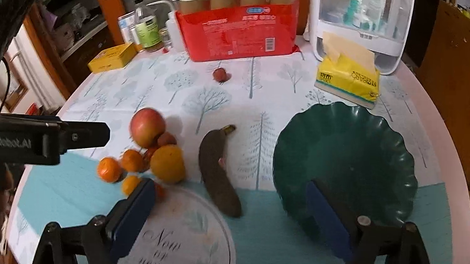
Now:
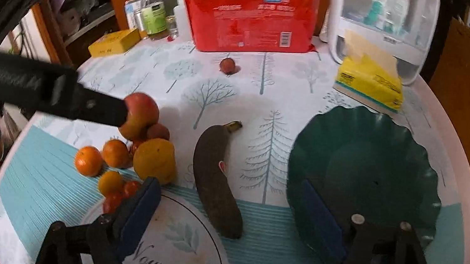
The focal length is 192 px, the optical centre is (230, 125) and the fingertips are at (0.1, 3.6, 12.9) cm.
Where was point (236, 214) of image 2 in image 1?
[235, 199]
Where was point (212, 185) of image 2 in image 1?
[214, 179]
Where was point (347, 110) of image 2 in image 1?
[325, 107]
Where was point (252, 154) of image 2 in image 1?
[245, 150]
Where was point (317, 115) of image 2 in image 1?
[297, 114]
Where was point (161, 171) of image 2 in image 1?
[173, 171]
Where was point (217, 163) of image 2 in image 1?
[217, 161]
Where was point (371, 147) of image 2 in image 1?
[347, 138]
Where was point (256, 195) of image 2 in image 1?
[250, 183]
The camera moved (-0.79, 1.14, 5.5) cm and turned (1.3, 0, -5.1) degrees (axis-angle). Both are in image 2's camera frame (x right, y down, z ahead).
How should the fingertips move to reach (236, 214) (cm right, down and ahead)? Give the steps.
Same point in image 1: (235, 199)
Lens distortion: too large to triangulate
Depth by eye ~ 17.0 cm
Right of the camera ~ 0.5 cm
Down from the camera ~ 8.5 cm
Offset = (right, down, depth) - fingertips = (0.5, 8.5, 17.0) - (0.1, 3.6, 12.9) = (0.4, 4.9, 4.1) cm
Between the fingers? no
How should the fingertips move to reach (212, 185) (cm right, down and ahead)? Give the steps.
Same point in image 1: (214, 179)
Lens distortion: small
Corrected for the turn = (214, 179) rotated by (-1.3, 0, 5.1) degrees = (209, 182)
Shift in x = 209 - 212 = -3 px, too small to triangulate
Depth by eye ~ 18.3 cm
Right of the camera ~ -1.8 cm
Down from the camera ~ 5.9 cm
Offset = (right, down, depth) - fingertips = (-1.8, 5.9, 18.3) - (0.1, 3.6, 12.9) = (-1.9, 2.3, 5.4) cm
Between the fingers? no
